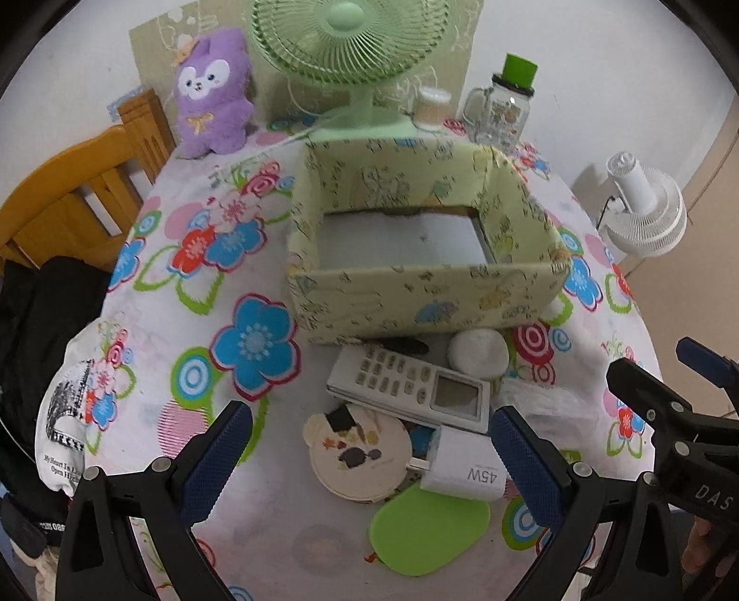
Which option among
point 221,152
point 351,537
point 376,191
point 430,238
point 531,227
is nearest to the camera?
point 351,537

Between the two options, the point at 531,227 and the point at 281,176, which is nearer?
the point at 531,227

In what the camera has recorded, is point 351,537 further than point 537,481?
Yes

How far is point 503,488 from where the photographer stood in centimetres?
15.0

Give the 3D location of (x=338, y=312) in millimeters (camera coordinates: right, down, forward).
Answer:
(-19, 8, 182)

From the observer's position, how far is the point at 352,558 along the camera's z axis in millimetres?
149

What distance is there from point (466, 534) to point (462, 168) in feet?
1.061

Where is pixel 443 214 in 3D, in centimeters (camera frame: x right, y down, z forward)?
(8.3, -9.7, 31.0)

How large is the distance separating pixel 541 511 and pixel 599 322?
0.307m

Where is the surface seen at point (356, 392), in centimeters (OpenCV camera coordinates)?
(-0.9, 6.2, 18.9)

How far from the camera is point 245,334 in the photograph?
0.235 metres

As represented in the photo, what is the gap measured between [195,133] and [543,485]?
1.726ft

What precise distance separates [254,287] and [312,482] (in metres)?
0.180

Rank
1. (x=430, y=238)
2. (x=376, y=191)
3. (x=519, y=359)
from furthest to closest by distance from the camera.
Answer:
(x=430, y=238) → (x=376, y=191) → (x=519, y=359)

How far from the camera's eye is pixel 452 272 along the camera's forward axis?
15.7 cm

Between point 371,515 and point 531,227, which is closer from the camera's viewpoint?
point 371,515

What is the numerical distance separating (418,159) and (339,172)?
75mm

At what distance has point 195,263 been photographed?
0.893 ft

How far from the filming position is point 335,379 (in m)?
0.192

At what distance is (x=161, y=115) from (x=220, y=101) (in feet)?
0.537

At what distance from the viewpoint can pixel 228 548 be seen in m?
0.142

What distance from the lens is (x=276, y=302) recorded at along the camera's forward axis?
25.2 centimetres

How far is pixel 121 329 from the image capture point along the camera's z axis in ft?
0.739
